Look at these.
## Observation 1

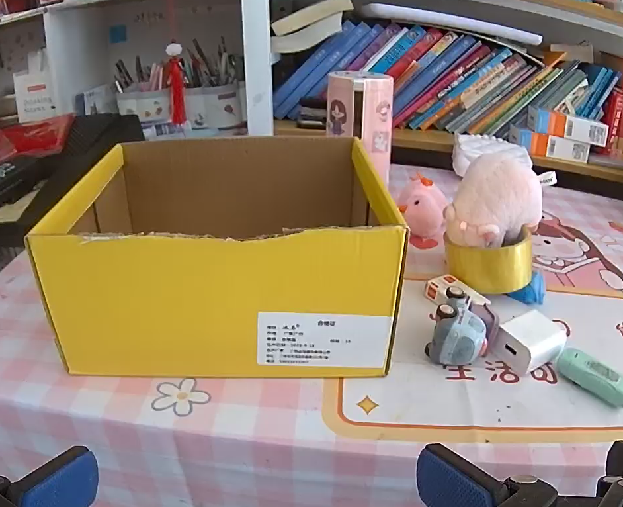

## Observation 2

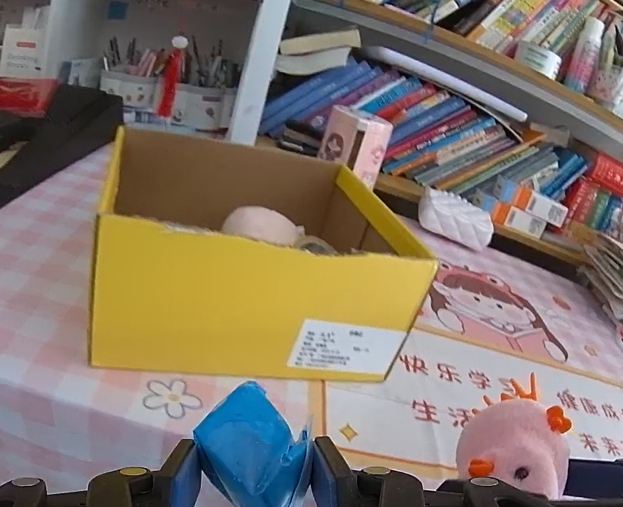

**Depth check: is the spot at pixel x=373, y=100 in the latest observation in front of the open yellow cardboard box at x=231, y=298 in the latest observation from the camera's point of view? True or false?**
False.

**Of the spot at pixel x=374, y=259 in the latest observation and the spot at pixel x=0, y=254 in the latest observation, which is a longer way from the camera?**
The spot at pixel x=0, y=254 in the latest observation.

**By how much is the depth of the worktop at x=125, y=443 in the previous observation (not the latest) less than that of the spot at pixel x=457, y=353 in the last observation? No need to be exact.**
18 cm.

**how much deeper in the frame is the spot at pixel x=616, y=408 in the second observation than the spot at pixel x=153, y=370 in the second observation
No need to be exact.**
Approximately 17 cm.

